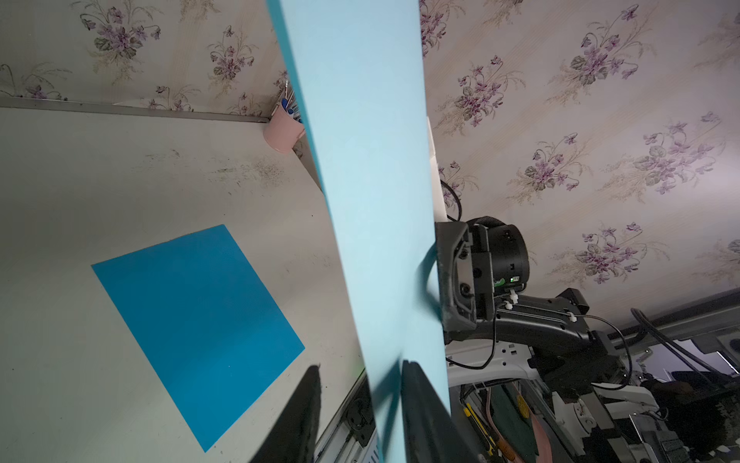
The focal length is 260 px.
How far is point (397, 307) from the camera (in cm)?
9.2
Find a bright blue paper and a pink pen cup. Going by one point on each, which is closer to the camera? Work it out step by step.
Bright blue paper: pixel (217, 338), depth ~ 43.5 cm
Pink pen cup: pixel (283, 130), depth ~ 76.4 cm
Depths: 43.5 < 76.4
Closer: bright blue paper
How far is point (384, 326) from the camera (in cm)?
8.3
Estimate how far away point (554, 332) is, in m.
0.303
